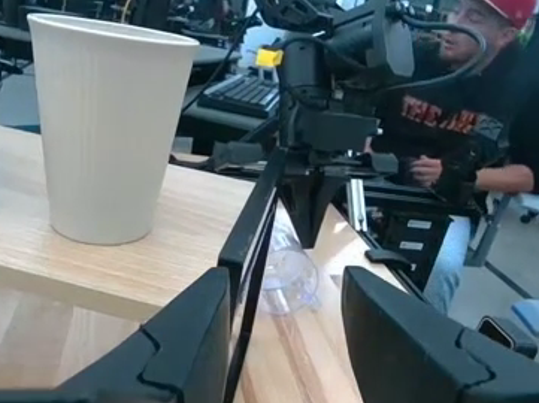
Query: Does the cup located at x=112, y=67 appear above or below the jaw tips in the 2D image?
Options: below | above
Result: above
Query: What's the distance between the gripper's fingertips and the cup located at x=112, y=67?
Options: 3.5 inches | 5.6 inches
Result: 5.6 inches
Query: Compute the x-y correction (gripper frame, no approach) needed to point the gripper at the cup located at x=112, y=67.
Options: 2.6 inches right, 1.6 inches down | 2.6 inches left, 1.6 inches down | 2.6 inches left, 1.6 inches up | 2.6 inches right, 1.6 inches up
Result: 2.6 inches left, 1.6 inches up
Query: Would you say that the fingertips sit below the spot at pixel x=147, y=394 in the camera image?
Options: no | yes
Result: no
